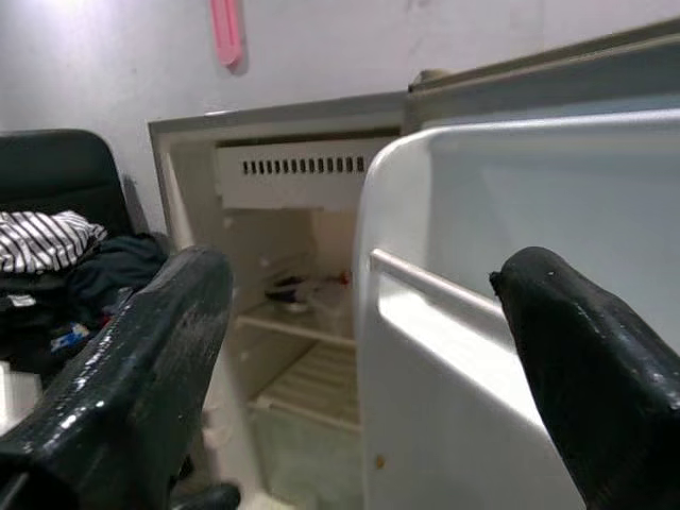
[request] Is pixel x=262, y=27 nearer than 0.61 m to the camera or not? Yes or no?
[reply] no
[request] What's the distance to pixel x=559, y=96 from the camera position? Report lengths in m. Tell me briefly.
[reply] From where the picture was taken, pixel x=559, y=96 is about 0.25 m away.
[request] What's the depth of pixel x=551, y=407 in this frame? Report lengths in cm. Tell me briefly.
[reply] Looking through the camera, pixel x=551, y=407 is about 8 cm away.
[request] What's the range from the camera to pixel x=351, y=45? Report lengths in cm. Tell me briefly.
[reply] Pixel x=351, y=45 is at a depth of 86 cm.
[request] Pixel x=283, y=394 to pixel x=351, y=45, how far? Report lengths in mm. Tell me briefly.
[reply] Taking depth into account, pixel x=283, y=394 and pixel x=351, y=45 are 690 mm apart.
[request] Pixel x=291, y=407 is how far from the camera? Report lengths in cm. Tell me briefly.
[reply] The camera is separated from pixel x=291, y=407 by 71 cm.
